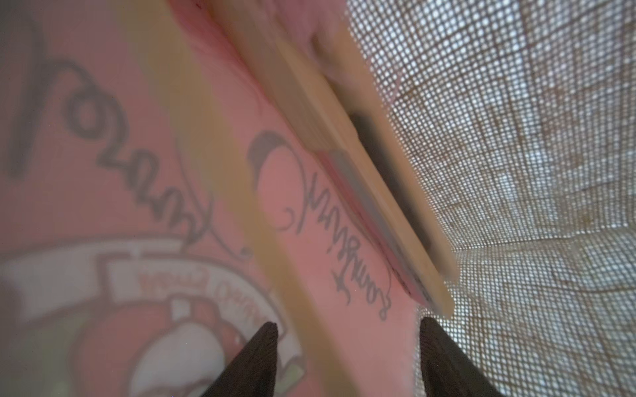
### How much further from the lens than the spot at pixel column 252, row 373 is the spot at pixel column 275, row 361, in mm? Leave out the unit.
22

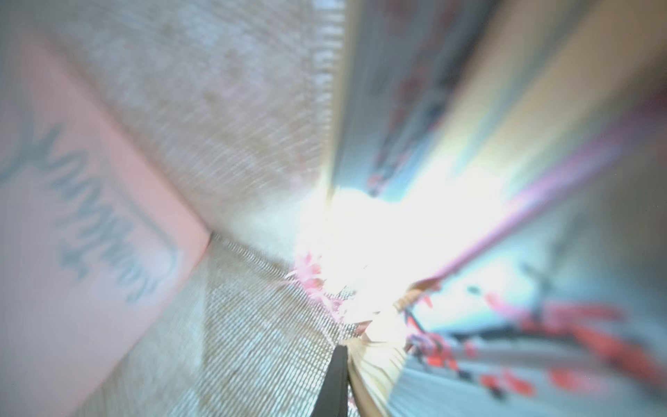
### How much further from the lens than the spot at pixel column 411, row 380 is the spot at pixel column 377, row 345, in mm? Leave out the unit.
31

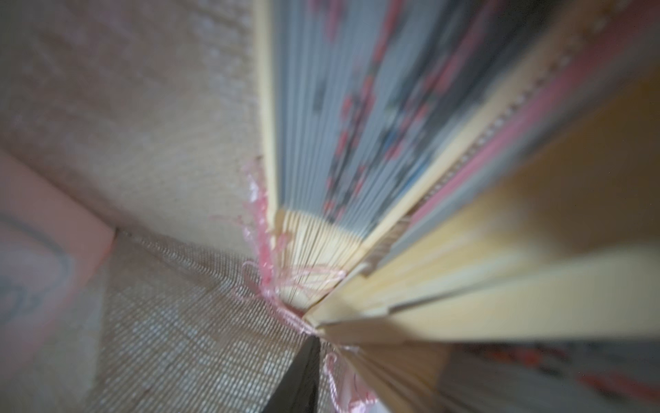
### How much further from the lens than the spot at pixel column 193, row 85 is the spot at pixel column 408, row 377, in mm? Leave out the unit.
26

